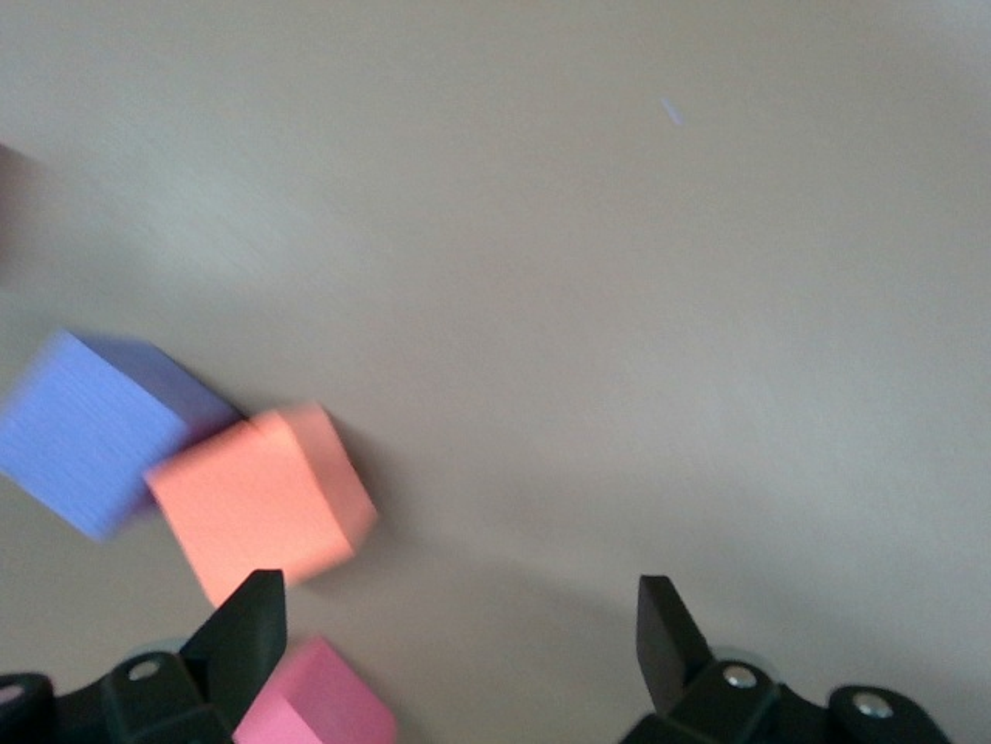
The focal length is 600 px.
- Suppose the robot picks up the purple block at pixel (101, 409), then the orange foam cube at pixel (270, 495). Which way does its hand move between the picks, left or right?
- right
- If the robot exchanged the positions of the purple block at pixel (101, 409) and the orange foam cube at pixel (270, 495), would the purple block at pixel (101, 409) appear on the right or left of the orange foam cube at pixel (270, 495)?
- right
